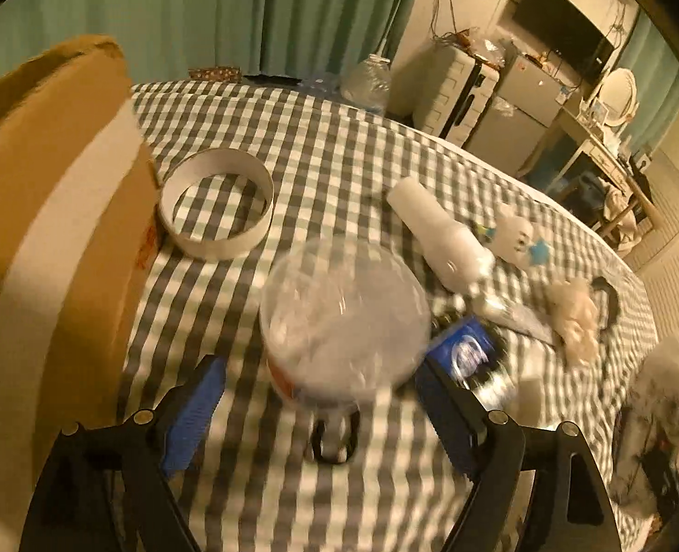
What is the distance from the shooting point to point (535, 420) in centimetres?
16.8

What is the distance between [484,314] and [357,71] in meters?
1.270

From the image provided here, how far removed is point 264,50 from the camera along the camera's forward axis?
130.9 centimetres

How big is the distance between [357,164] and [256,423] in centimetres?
21.5

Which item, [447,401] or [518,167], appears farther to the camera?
[518,167]

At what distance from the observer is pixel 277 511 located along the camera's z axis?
0.111 m

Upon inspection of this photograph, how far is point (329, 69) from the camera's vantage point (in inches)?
56.60

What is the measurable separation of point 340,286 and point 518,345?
18.6cm

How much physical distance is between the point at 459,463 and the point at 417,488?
0.102m

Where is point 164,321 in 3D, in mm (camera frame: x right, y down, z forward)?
(-108, 28, 150)

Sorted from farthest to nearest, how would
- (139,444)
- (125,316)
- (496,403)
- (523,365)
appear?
1. (523,365)
2. (496,403)
3. (125,316)
4. (139,444)

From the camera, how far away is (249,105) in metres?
0.229

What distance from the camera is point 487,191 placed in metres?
0.267

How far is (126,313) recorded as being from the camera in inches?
5.05

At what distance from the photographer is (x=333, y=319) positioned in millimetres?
94

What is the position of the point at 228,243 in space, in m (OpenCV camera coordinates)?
(-0.068, -0.020, 0.164)

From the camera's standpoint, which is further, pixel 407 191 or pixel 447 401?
pixel 407 191

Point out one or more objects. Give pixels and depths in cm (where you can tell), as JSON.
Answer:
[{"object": "cardboard box", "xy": [45, 245]}, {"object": "checked cloth", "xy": [331, 152], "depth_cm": 23.5}]
